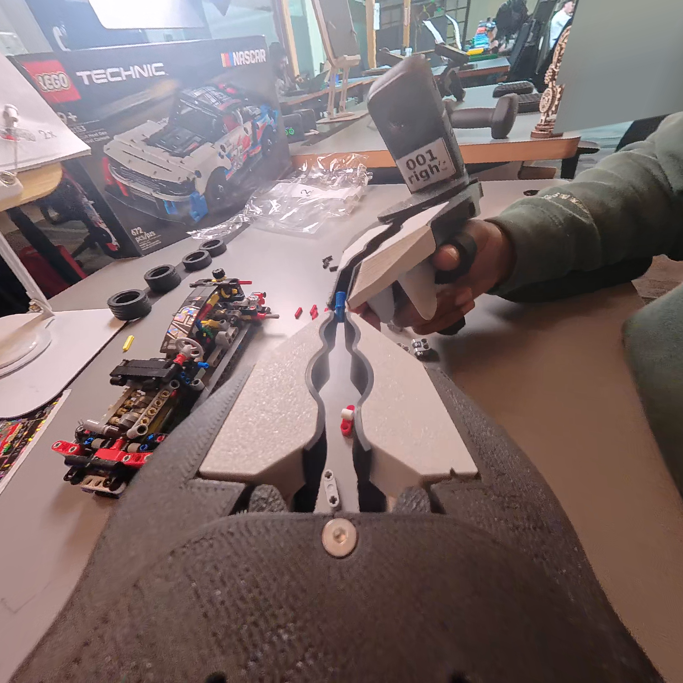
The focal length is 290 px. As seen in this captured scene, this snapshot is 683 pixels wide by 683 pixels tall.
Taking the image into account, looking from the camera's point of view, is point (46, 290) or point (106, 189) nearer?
point (106, 189)

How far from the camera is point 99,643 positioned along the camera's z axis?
0.128 ft

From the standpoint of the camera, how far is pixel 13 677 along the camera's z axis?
5.76 inches

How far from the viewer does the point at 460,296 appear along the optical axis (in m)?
0.223

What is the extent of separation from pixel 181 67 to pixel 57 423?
54.3cm

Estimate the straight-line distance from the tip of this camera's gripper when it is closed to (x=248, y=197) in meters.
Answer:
0.583

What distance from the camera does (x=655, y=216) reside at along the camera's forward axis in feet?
0.866

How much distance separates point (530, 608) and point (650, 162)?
401 mm

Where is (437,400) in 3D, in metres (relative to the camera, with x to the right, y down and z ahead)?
(0.028, 0.017, 0.084)

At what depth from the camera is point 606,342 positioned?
0.255m

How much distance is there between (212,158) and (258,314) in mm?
409

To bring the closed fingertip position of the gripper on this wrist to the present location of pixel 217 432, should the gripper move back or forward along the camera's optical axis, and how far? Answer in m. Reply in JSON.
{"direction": "back", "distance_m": 0.079}

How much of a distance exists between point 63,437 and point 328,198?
51.0cm

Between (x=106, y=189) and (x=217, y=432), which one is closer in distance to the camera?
(x=217, y=432)

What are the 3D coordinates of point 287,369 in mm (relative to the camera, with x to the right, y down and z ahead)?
(-18, 9, 95)

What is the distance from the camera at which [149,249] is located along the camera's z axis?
1.705ft

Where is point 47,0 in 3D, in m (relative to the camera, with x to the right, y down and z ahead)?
(-0.393, -0.455, 0.383)

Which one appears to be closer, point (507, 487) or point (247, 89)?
point (507, 487)

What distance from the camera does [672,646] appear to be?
12.8cm

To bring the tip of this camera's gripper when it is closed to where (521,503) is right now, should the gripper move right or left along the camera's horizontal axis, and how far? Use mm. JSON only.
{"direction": "right", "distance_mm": 37}

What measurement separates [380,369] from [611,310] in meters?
0.317

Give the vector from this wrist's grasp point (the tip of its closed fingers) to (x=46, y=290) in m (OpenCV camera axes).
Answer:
(-1.780, -0.294, 1.578)

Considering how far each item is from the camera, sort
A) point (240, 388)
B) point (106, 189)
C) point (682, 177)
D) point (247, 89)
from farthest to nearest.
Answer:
point (247, 89) → point (106, 189) → point (682, 177) → point (240, 388)

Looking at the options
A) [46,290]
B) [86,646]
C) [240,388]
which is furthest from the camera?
[46,290]

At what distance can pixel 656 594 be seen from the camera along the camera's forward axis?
0.140 m

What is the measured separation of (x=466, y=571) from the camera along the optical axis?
0.046 metres
